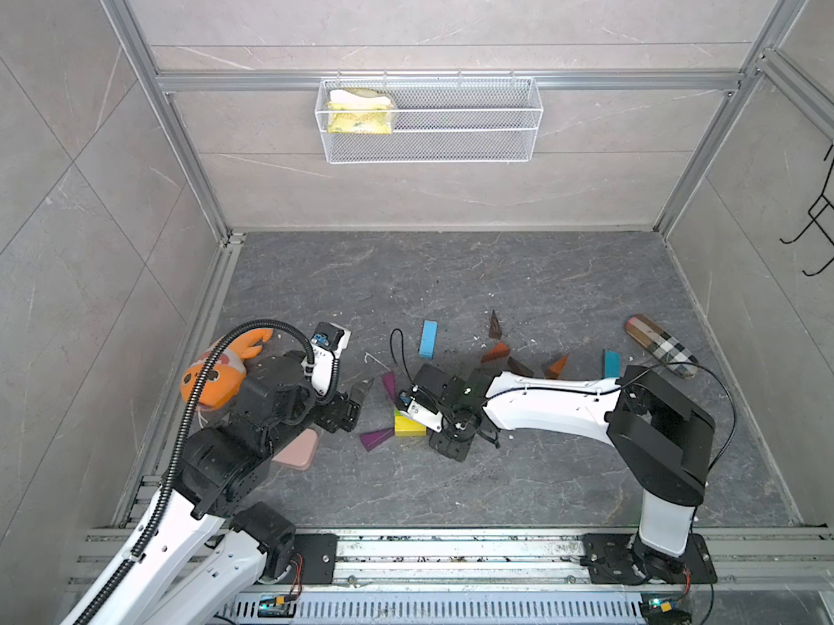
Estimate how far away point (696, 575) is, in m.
0.718
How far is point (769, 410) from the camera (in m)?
0.915
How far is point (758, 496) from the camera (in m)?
0.818
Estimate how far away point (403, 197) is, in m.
1.192
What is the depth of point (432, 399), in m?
0.707
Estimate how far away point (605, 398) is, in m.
0.510
